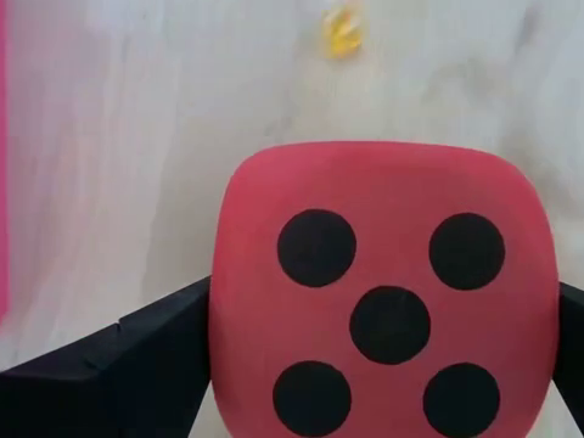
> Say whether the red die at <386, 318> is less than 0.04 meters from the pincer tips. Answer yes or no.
yes
